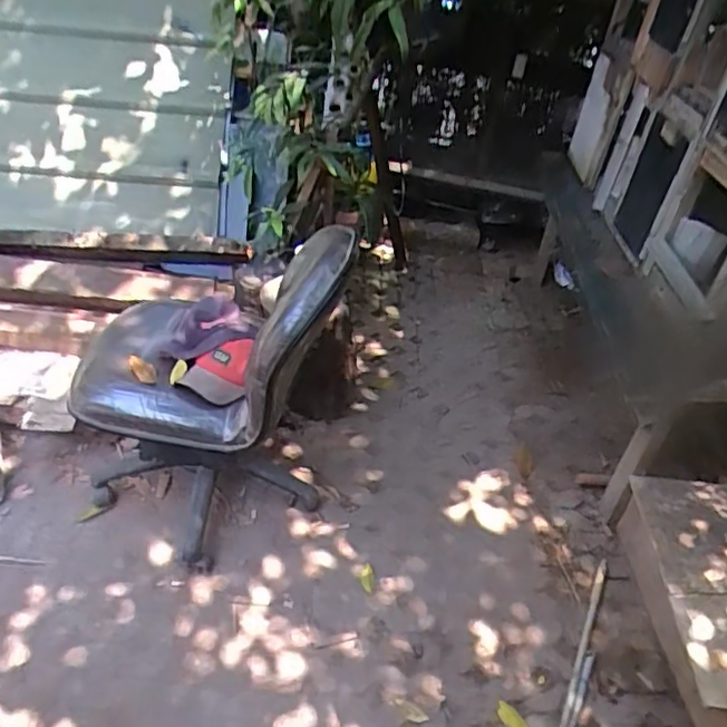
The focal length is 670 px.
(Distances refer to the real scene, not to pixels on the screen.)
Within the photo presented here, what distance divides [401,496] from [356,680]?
1.778 feet

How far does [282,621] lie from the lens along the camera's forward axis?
1545 mm

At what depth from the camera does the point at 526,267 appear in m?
2.773

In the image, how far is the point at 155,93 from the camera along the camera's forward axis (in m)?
2.320

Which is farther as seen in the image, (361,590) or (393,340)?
(393,340)

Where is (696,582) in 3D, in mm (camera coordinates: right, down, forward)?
(732, 482, 1479)

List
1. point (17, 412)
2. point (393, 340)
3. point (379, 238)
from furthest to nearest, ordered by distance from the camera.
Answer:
point (379, 238) → point (393, 340) → point (17, 412)

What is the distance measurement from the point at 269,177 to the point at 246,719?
1.649 metres

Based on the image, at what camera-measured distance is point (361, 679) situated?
1.452 meters

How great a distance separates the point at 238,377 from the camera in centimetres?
148.4

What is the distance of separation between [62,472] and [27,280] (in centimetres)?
65.8

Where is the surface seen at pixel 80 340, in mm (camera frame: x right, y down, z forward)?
(-820, -66, 1952)

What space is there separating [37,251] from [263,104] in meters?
0.928

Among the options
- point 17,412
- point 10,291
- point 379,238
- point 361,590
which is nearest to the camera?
point 361,590

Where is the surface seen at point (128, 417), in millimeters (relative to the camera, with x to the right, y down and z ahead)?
(-504, 116, 1445)

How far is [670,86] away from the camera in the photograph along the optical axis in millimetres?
1755

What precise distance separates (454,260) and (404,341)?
24.09 inches

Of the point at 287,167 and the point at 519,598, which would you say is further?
the point at 287,167

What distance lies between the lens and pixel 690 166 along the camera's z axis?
1573 millimetres

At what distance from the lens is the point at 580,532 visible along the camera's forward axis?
1.793m

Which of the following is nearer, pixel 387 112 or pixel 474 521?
pixel 474 521

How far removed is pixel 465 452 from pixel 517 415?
0.253 m

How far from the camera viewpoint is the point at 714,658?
1.344 metres
